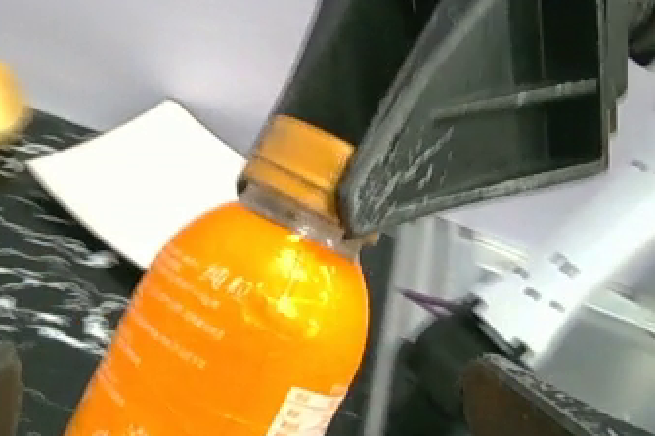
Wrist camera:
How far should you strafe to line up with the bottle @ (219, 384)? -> left: 0.006 meters
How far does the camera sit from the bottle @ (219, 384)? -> 0.180 meters
